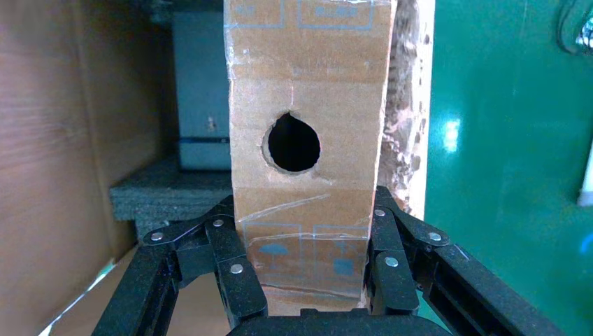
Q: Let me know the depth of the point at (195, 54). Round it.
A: approximately 44 cm
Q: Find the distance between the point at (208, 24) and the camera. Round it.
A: approximately 43 cm
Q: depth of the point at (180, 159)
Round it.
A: approximately 44 cm
